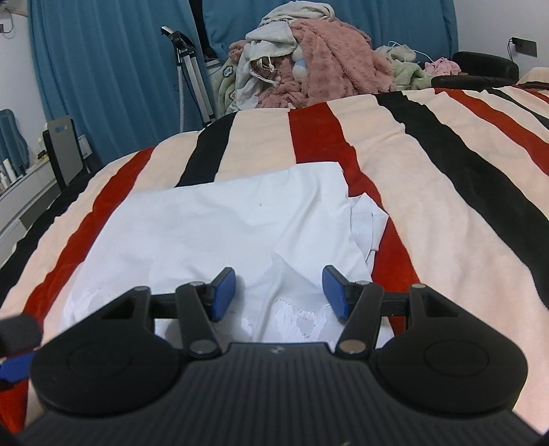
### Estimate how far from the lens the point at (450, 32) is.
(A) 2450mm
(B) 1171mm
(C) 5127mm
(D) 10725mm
B

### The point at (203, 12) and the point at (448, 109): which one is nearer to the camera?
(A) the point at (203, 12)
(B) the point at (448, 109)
B

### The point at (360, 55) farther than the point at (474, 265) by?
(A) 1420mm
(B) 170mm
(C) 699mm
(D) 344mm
C

